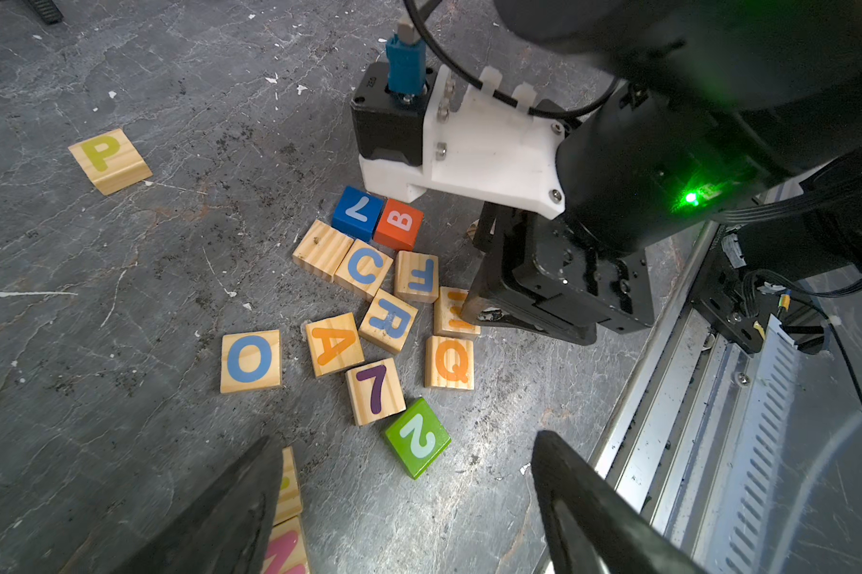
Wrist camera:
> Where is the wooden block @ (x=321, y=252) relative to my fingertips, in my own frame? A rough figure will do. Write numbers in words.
left six centimetres, up zero centimetres, forward thirteen centimetres
